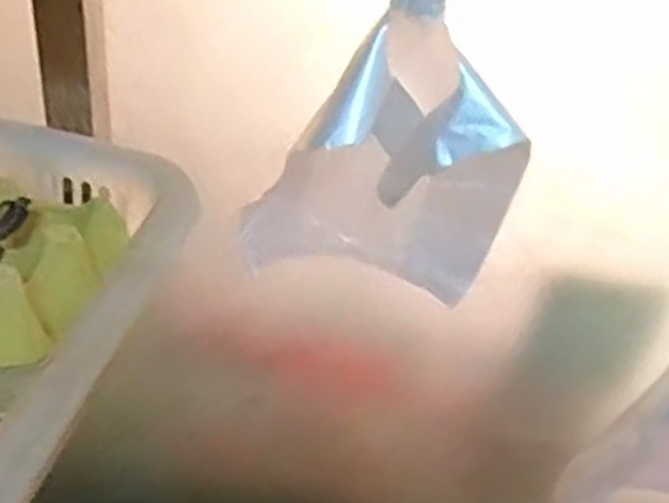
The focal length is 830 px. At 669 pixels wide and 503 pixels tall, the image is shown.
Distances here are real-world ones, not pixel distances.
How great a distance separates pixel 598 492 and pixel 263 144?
0.330 meters

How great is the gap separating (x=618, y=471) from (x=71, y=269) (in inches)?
14.61

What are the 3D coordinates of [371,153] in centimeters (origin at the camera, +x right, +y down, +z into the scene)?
(2.3, -6.0, 51.0)

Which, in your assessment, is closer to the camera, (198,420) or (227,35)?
(227,35)

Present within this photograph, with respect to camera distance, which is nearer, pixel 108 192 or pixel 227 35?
pixel 108 192

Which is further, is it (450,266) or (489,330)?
(489,330)

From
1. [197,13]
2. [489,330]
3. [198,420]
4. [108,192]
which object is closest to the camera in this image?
[108,192]

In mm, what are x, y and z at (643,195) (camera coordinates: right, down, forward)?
(188, -34, 497)

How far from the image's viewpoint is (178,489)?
2.437 feet

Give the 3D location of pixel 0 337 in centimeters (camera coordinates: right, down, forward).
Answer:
(-12.7, 3.3, 32.7)

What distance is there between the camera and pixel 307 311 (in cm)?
62.0

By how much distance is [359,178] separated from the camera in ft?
1.703

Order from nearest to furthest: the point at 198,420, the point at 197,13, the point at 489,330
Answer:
1. the point at 197,13
2. the point at 489,330
3. the point at 198,420

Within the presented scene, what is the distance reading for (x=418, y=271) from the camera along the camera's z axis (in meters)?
0.539

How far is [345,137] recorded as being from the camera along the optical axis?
422 millimetres

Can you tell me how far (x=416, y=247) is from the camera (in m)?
0.531

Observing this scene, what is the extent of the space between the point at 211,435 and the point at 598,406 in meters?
0.320

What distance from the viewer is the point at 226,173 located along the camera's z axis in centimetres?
56.2

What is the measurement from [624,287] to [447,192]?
0.158 m

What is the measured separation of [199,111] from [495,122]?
0.207m

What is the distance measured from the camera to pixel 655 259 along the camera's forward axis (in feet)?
1.781

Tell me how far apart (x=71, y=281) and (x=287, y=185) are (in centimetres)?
17.0

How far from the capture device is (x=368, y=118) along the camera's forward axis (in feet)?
1.406
